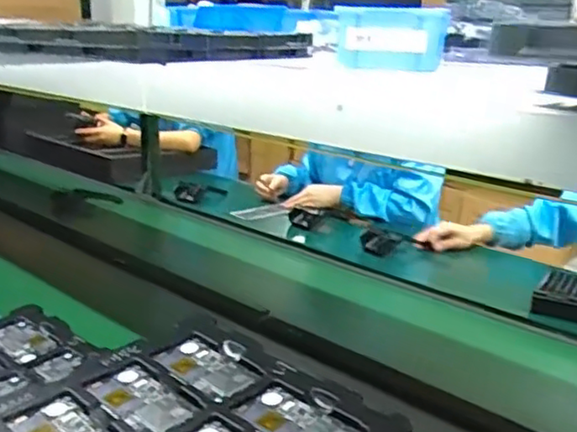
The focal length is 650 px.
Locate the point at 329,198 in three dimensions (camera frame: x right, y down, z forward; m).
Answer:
(0.119, -0.051, 1.871)

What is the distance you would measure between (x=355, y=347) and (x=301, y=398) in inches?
45.41

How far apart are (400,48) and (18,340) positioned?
733mm

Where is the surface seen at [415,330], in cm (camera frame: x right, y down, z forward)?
(33.3, 30.0, 170.2)

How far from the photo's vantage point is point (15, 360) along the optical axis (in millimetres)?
950

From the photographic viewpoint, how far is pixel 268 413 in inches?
25.40

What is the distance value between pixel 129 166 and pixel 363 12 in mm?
1625

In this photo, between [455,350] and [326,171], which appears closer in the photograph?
[455,350]

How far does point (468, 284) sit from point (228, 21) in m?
0.893

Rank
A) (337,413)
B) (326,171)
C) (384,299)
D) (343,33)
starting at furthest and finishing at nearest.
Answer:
1. (326,171)
2. (384,299)
3. (343,33)
4. (337,413)

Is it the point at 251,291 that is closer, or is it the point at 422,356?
the point at 422,356

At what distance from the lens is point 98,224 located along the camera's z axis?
81.48 inches

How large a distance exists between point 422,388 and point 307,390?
0.477 meters

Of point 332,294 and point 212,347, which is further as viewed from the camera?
point 332,294

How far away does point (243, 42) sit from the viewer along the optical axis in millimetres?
886

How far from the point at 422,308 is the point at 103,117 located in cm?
153.2

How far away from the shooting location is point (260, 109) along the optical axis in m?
0.857

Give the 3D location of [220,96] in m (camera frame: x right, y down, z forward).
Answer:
(-0.085, -0.149, 0.811)

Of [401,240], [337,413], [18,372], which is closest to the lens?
[337,413]

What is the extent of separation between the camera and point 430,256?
1600 mm

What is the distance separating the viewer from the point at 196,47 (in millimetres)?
824

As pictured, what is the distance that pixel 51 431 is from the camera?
606mm

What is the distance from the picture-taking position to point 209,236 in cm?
203.6
